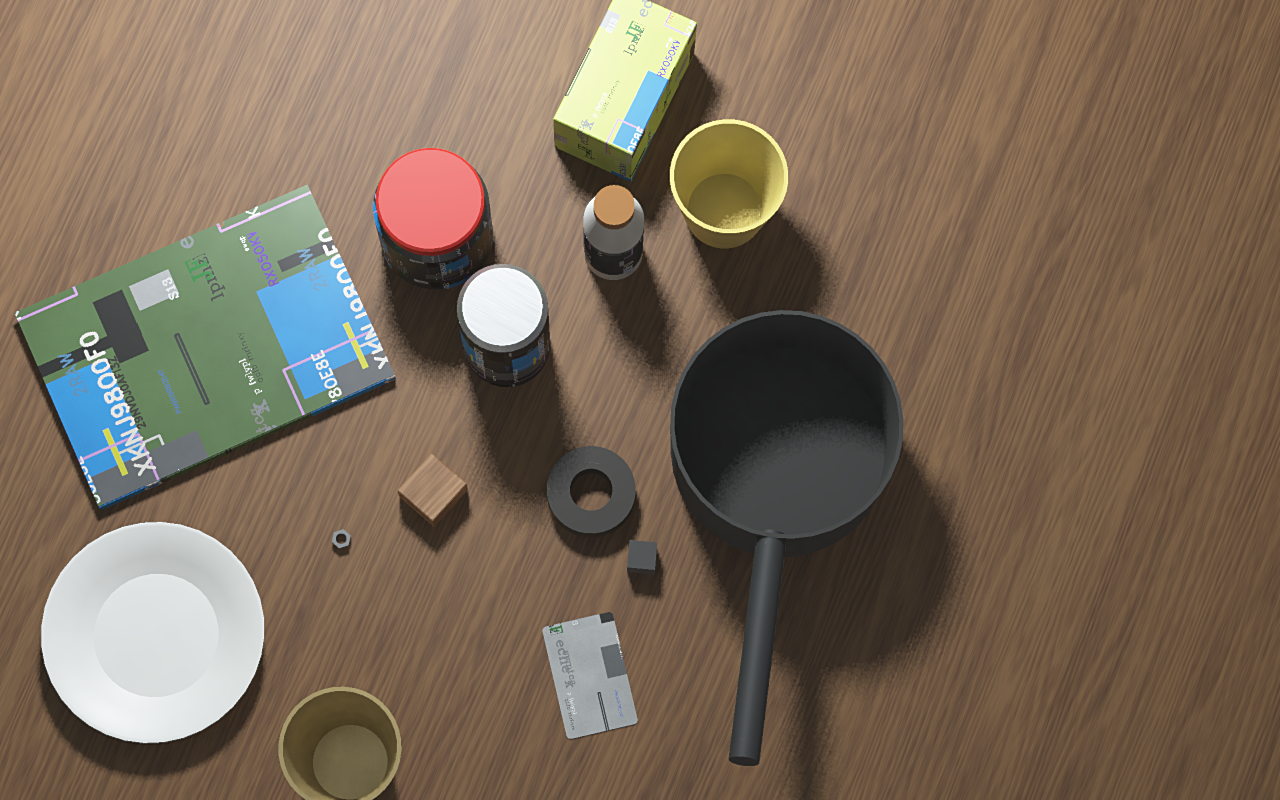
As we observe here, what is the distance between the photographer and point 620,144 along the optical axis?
2.369 meters

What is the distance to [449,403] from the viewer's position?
7.867 feet

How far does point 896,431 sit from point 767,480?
12.0cm

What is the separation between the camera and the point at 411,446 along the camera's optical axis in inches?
94.10

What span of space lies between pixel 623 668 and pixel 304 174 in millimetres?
455

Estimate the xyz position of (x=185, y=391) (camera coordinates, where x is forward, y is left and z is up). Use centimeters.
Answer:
(238.6, 34.3, 0.6)

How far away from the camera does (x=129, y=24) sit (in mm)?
2460

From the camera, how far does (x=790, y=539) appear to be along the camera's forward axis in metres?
2.287

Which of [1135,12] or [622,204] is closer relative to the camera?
[622,204]

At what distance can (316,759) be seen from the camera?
91.87 inches

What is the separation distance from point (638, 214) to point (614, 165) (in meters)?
0.100

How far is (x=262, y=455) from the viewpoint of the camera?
2.387m

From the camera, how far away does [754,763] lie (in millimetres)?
2228

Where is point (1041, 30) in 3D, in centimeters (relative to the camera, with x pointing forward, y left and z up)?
(246.9, -31.3, 28.8)

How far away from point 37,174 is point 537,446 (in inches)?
17.35

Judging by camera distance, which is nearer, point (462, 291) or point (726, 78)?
point (462, 291)

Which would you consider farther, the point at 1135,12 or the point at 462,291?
the point at 1135,12
